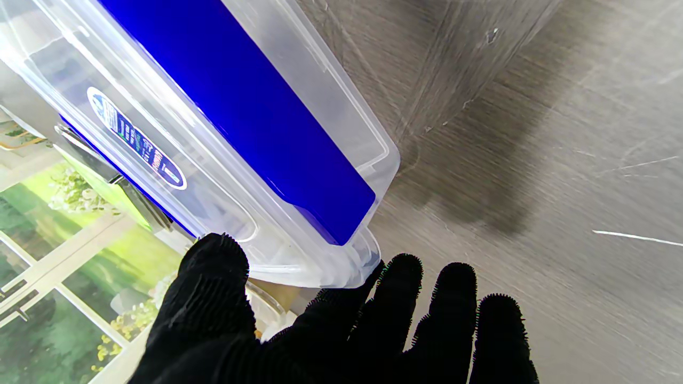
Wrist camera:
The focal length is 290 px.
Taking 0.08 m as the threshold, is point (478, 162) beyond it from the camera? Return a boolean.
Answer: true
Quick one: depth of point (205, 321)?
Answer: 0.074 m
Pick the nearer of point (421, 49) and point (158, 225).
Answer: point (421, 49)
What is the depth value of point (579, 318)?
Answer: 0.172 m
